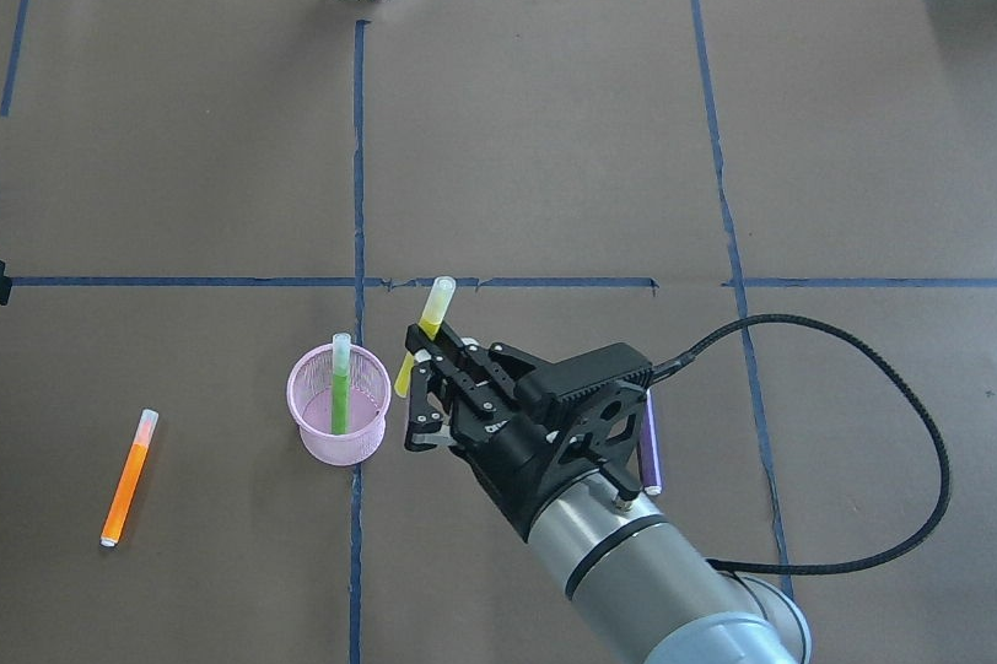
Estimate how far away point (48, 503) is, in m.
0.814
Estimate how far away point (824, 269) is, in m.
0.903
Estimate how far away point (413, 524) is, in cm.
80.8
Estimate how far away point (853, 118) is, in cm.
97.8
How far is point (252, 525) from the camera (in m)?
0.807
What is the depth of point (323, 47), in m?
1.008
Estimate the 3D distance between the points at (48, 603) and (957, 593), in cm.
83.4
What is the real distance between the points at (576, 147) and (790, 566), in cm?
49.2
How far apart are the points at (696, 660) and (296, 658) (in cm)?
41.5
